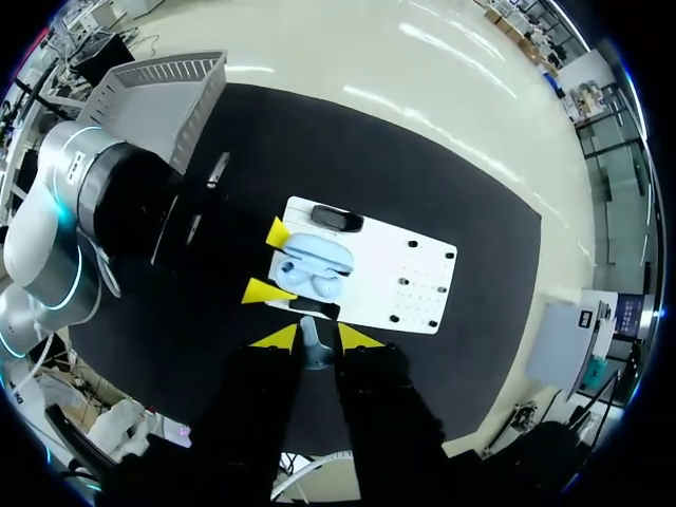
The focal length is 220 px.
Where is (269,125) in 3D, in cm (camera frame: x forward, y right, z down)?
(30.7, -8.7, -19.1)

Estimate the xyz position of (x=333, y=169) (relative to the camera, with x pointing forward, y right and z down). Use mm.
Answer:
(320, 12, -115)

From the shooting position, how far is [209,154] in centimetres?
29.1

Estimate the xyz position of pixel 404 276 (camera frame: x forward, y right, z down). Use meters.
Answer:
(0.329, 0.121, 0.046)

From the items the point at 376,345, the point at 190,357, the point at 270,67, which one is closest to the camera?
the point at 376,345

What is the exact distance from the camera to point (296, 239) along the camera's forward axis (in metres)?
0.140

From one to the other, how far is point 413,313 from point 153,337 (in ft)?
1.422

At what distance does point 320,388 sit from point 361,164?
36.1 centimetres

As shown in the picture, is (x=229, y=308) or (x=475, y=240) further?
(x=475, y=240)

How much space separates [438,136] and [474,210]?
6.27 inches

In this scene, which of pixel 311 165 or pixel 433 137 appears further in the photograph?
pixel 433 137

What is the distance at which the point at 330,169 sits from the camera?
1.046 ft

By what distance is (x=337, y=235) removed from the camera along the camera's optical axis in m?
0.314

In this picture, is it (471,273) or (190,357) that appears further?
(471,273)

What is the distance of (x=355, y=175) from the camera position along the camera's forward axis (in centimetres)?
32.5

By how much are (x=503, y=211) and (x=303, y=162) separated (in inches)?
17.06

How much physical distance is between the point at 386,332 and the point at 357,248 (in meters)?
0.141

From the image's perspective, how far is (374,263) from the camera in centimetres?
32.2

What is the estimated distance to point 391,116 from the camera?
13.37 inches

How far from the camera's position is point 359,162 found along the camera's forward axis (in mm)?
327

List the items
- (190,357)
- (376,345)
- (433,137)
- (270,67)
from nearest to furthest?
(376,345)
(190,357)
(270,67)
(433,137)

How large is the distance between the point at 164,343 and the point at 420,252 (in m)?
0.446

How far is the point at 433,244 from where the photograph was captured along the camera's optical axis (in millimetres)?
339
